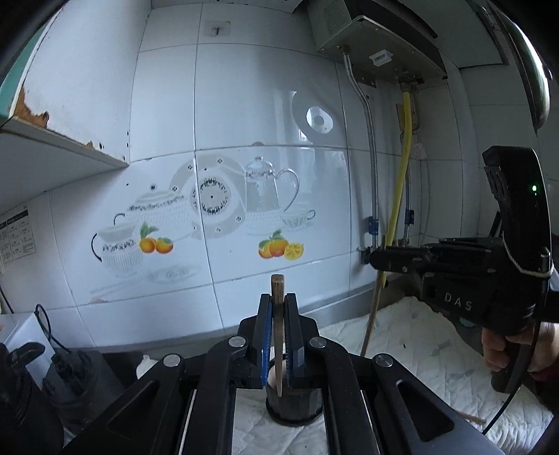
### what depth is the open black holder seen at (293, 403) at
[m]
Around 0.27 meters

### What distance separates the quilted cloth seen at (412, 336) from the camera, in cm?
Around 46 centimeters

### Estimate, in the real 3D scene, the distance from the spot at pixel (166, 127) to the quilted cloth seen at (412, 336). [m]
Around 0.74 meters

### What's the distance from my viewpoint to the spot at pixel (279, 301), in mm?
Around 116 millimeters

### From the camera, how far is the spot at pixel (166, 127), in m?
Around 0.30 meters

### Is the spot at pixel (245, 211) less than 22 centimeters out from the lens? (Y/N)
N

